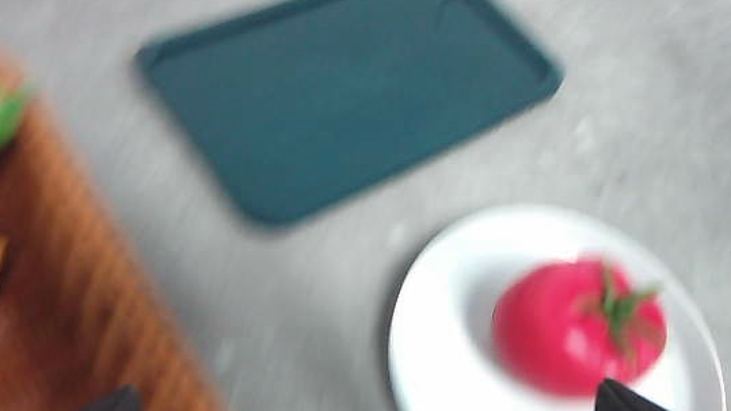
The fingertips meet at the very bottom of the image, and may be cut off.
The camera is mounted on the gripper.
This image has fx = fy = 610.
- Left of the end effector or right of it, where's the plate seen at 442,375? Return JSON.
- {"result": "right"}
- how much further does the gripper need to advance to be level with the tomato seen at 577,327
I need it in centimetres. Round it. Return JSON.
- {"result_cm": 15}
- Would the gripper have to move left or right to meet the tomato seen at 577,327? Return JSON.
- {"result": "right"}
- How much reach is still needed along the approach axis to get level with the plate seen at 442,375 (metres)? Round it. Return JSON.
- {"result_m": 0.18}
